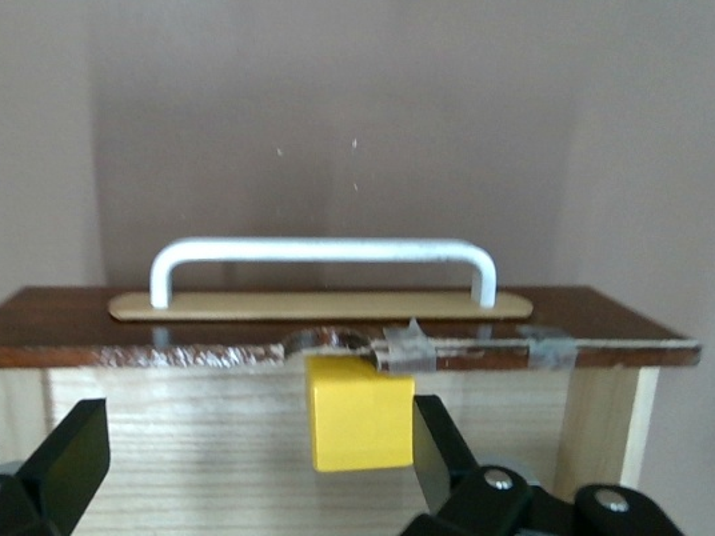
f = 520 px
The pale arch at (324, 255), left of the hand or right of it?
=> right
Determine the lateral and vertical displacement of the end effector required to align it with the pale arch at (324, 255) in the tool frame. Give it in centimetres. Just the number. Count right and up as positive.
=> 2.5, 3.3
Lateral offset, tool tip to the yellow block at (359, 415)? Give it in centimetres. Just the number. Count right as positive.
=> 4.1
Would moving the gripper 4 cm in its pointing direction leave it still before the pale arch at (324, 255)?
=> Yes.
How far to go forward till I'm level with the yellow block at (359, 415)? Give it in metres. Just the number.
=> 0.071
